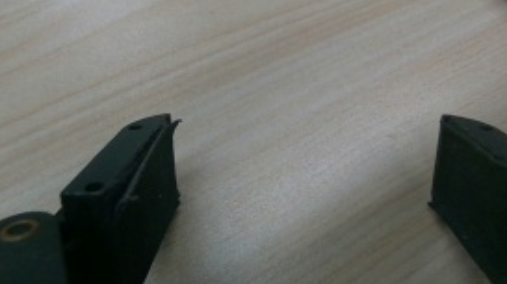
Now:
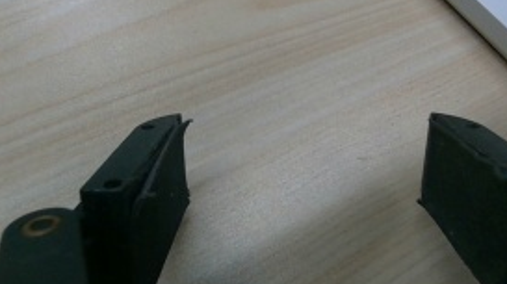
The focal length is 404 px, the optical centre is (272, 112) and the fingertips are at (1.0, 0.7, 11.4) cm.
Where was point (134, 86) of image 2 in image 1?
[152, 71]
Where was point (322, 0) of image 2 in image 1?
out of view
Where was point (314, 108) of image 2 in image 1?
[339, 85]
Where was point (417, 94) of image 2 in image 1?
[448, 65]
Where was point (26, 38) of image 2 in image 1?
[43, 28]
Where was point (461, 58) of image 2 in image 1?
[495, 25]
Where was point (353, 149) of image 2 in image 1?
[381, 126]
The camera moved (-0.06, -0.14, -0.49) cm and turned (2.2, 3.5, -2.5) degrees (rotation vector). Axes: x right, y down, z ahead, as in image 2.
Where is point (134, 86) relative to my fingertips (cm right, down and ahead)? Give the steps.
Match in image 1: (152, 71)
Lens distortion: small
Corrected for the turn = (152, 71) rotated by (-2.2, -3.5, 2.5) degrees = (127, 80)
Parallax in x = 127 − 134 = -7 px, too small to triangulate
Depth ≈ 12.7 cm
Right of the camera = (x − centre x) × depth ÷ focal length = (134 − 272) × 12.7 ÷ 404 = -4.3 cm
Down from the camera = (y − centre y) × depth ÷ focal length = (86 − 112) × 12.7 ÷ 404 = -0.8 cm
From the fingertips = (right, down, depth) − fingertips = (-4.3, -0.8, 12.7) − (1.0, 0.7, 11.4) = (-5.3, -1.5, 1.3) cm
Between the fingers? no
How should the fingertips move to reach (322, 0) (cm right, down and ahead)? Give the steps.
Match in image 1: out of view, so can't triangulate
Depth ≈ 15.5 cm
Right of the camera = (x − centre x) × depth ÷ focal length = (322 − 272) × 15.5 ÷ 404 = 1.9 cm
Down from the camera = (y − centre y) × depth ÷ focal length = (0 − 112) × 15.5 ÷ 404 = -4.3 cm
From the fingertips = (right, down, depth) − fingertips = (1.9, -4.3, 15.5) − (1.0, 0.7, 11.4) = (0.9, -5.0, 4.1) cm
Between the fingers? no
